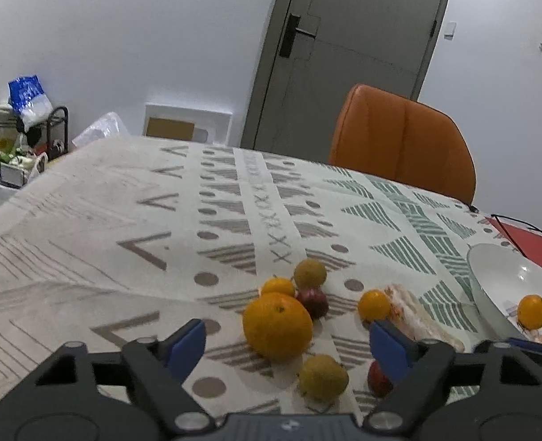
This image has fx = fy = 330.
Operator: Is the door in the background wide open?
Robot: No, the door looks closed.
Operator: How far do you reckon the orange chair at (403, 144) is from the patterned tablecloth at (114, 224)?
Robot: ~77.8 centimeters
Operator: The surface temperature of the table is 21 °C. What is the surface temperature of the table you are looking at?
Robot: The table's surface temperature is 21 °C.
Operator: Work out which of the greenish-yellow fruit at (323, 377) and the orange chair at (403, 144) is closer to the camera.
Robot: The greenish-yellow fruit
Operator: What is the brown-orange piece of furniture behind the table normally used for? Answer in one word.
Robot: Sitting
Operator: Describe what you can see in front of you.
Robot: Several round, fruit-like items in orange, yellow-green and dark red sit on a table covered with a leaf-patterned cloth, with part of a white bowl at the right. Dark gripper parts show along the bottom edge. Behind the table are a brown-orange chair, a grey door and pale walls.
